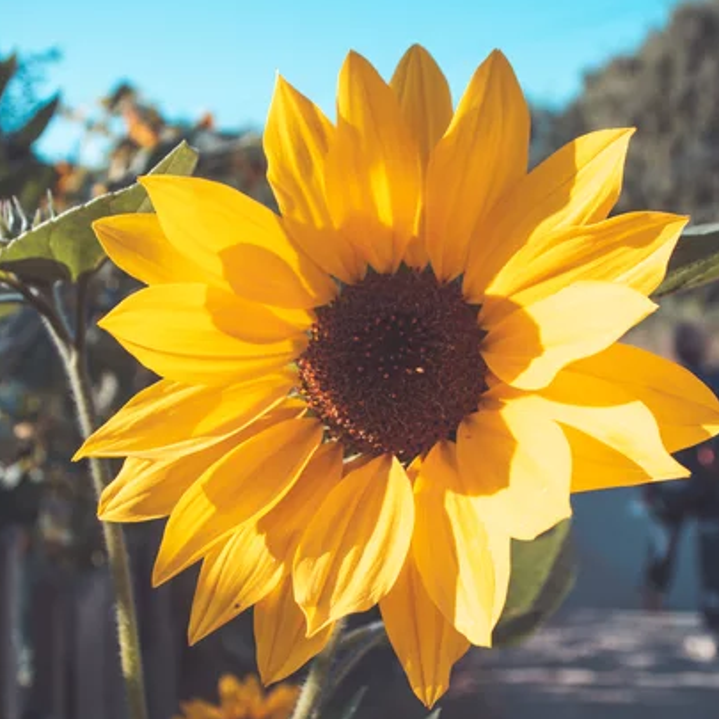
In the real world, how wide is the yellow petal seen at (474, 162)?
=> Roughly 2.1 centimetres
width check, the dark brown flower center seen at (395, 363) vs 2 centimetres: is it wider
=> Yes
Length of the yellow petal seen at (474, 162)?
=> Roughly 5.0 centimetres
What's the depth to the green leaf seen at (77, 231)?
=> Roughly 32.3 centimetres
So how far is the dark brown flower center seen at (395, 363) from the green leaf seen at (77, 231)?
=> Roughly 8.8 centimetres
